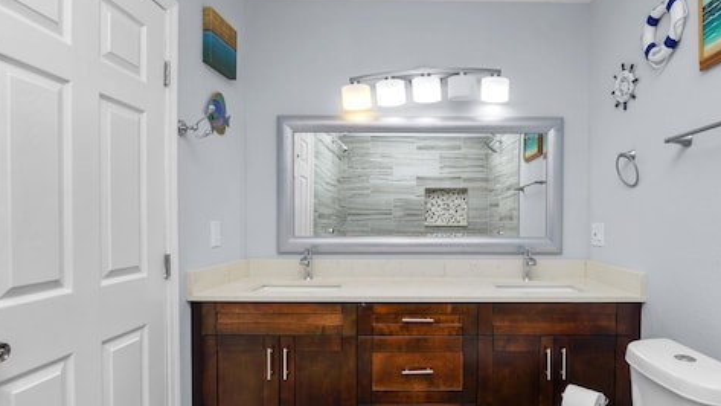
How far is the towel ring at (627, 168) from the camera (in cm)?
198.6
